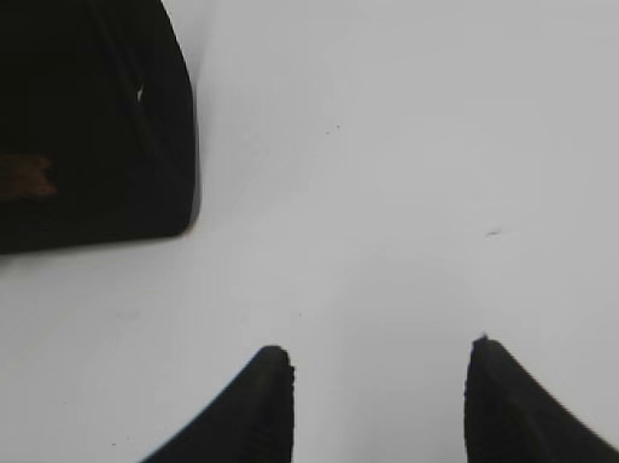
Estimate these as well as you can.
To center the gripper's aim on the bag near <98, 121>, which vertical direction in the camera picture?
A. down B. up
B
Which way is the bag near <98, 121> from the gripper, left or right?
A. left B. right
A
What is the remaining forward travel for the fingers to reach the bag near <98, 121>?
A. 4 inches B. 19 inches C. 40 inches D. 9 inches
D
